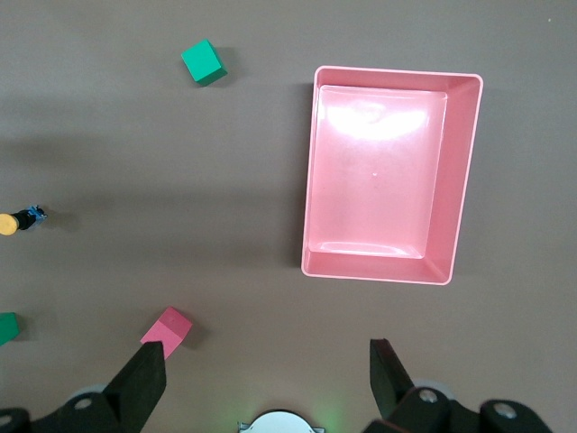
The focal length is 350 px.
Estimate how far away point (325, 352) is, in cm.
70.7
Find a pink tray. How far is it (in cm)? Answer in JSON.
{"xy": [393, 131], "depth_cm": 60.7}
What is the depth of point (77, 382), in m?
0.755
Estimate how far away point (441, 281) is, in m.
0.559
